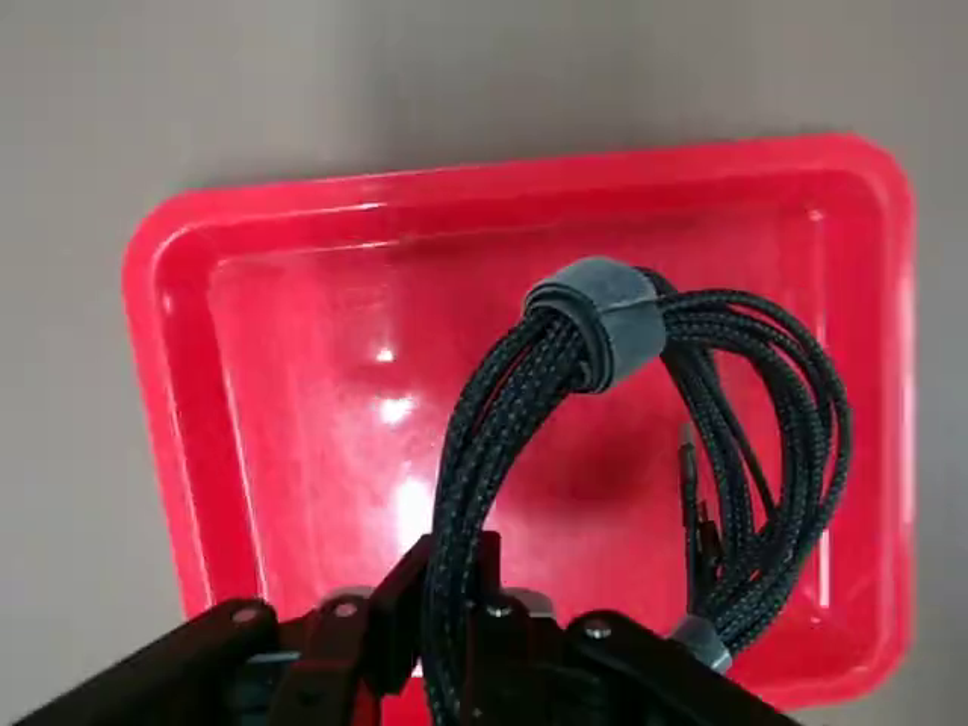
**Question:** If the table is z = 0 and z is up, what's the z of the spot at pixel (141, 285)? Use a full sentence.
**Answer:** Measured up from the table, the spot at pixel (141, 285) is at 1.0in.

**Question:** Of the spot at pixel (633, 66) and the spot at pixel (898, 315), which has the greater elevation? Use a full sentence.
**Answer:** The one that's higher is the spot at pixel (898, 315).

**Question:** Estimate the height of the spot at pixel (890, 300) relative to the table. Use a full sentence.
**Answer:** Relative to the table, the height of the spot at pixel (890, 300) is 1.0in.

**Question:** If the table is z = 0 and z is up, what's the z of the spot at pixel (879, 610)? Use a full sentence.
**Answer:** The spot at pixel (879, 610) is 0.9in above the table.

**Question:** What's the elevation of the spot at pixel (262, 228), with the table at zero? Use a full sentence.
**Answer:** Relative to the table, the height of the spot at pixel (262, 228) is 0.8in.

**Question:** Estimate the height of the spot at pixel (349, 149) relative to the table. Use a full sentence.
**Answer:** Measured up from the table, the spot at pixel (349, 149) is at 0.0in.

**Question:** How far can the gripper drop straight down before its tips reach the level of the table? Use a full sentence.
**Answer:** To bring its tips level with the table, the hand must descend 4.9in.

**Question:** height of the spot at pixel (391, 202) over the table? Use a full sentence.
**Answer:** The spot at pixel (391, 202) is 1.1in above the table.

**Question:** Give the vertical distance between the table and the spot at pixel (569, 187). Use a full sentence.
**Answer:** Relative to the table, the height of the spot at pixel (569, 187) is 1.1in.

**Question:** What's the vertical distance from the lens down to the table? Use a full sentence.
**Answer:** The lens's height over the table is 10.7in.

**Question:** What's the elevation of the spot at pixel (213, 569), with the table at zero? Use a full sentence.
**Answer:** The spot at pixel (213, 569) is 0.8in above the table.

